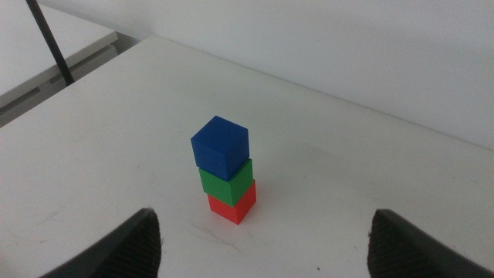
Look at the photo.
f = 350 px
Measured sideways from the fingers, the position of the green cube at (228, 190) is 31 mm left.
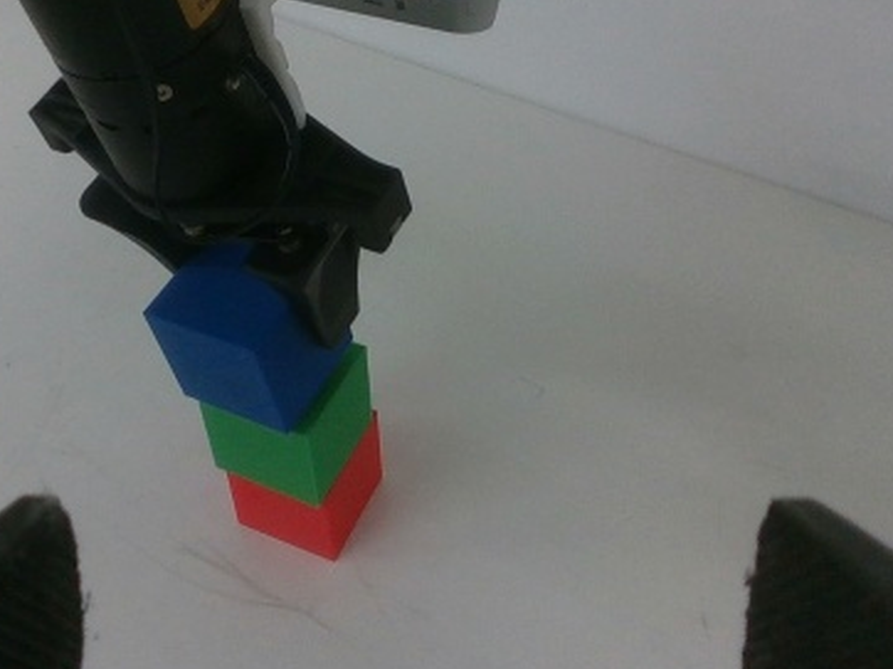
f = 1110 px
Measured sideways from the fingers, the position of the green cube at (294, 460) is 33 mm left.
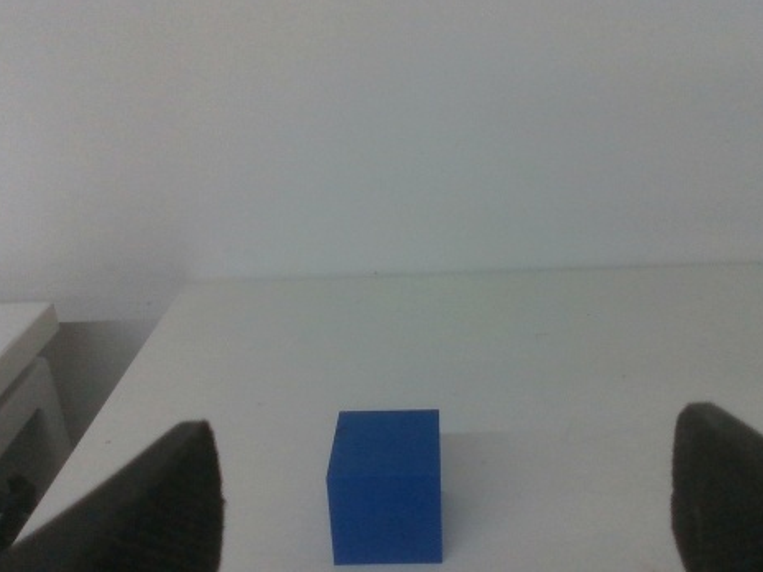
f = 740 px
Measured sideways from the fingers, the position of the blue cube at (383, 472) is 23 mm left.
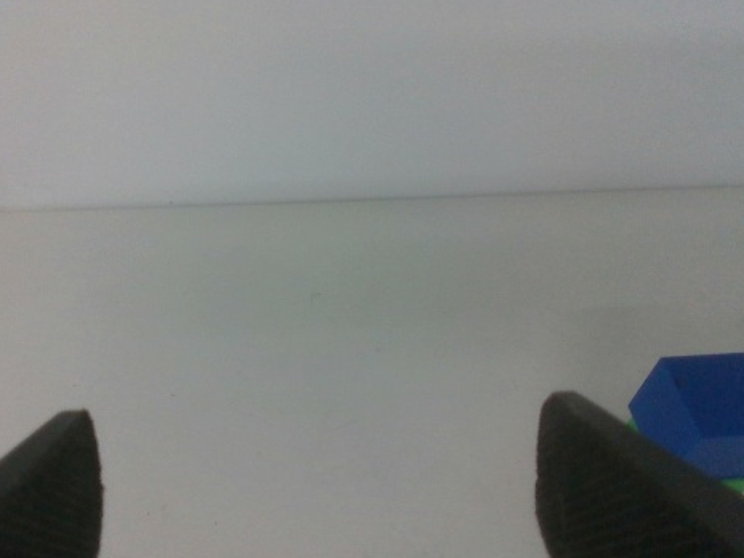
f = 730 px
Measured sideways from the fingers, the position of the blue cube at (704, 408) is 203 mm right.
